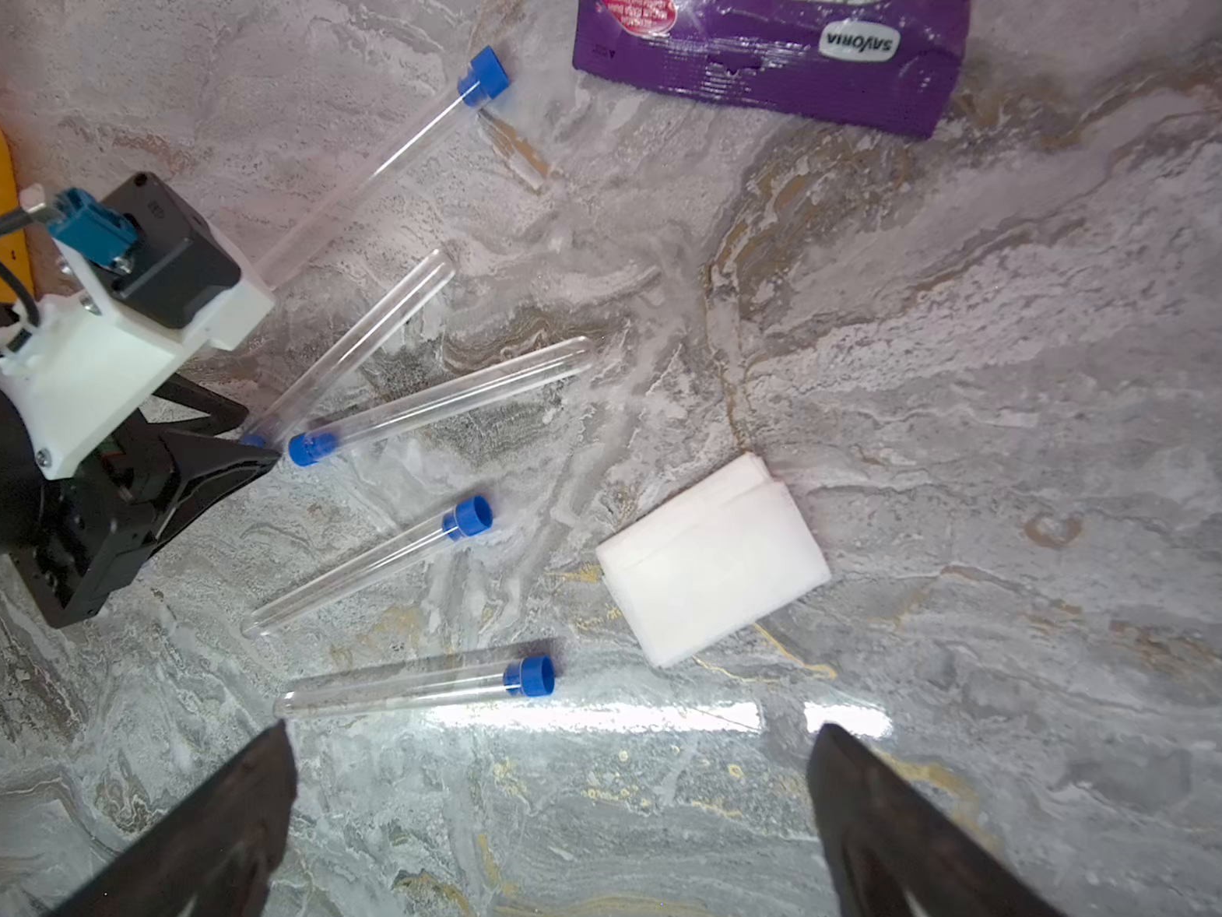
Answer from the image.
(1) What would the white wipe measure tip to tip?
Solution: 7.8 centimeters
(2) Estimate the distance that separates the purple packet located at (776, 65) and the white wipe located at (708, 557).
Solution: 16.7 centimeters
